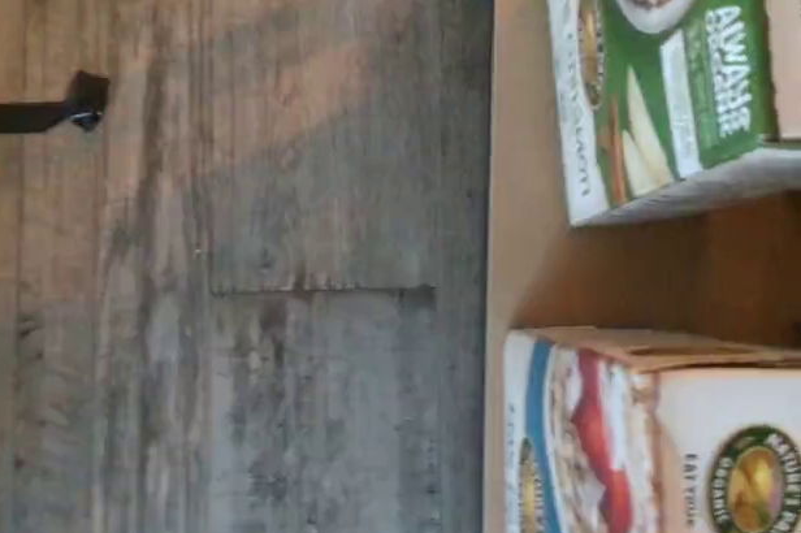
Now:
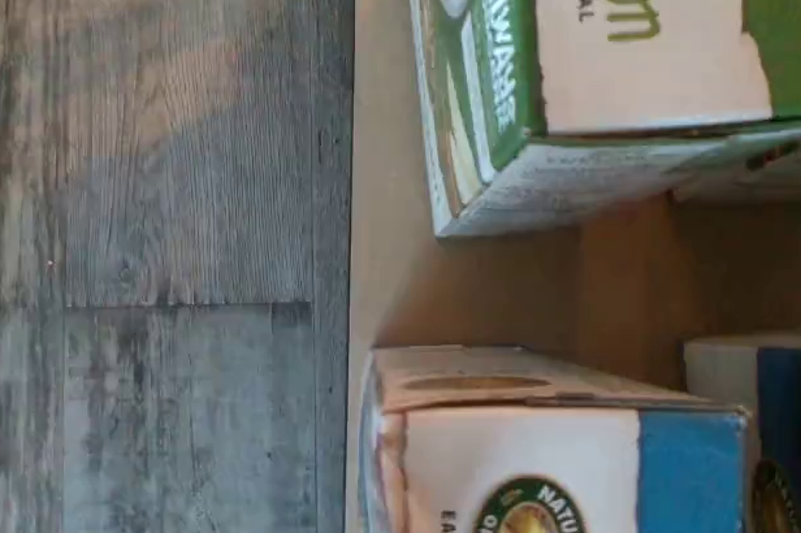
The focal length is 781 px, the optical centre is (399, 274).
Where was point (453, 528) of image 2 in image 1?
[694, 468]
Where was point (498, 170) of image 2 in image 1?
[706, 168]
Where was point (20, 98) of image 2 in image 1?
[168, 100]
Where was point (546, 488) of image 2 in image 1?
[774, 435]
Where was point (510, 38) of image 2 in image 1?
[745, 59]
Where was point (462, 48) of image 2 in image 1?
[661, 61]
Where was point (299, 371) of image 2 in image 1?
[425, 351]
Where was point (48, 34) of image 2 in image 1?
[193, 40]
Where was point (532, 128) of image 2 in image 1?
[767, 134]
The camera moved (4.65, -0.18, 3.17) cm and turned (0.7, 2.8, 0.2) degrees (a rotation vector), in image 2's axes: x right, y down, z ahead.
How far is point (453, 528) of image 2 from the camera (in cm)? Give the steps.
Match in image 1: (694, 468)
Lens distortion: small
With the camera's turn undone = (694, 468) rotated by (-0.7, -2.8, -0.2) degrees = (653, 474)
Disparity in x = 653 - 453 = 200 px
Pixels from centre = 653 - 399 = 254 px
Depth = (focal length * move right - pixels from centre * move ahead) / disparity = (781 * 4.65 - 254 * 3.17) / 200 = (3631.65 - 805.18) / 200 = 2826.47 / 200 = 14.1 cm
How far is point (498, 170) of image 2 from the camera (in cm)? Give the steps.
Match in image 1: (706, 168)
Lens distortion: small
With the camera's turn undone = (706, 168) rotated by (-0.7, -2.8, -0.2) degrees = (662, 179)
Disparity in x = 662 - 498 = 164 px
Pixels from centre = 662 - 399 = 263 px
Depth = (focal length * move right - pixels from centre * move ahead) / disparity = (781 * 4.65 - 263 * 3.17) / 164 = (3631.65 - 833.71) / 164 = 2797.94 / 164 = 17.1 cm
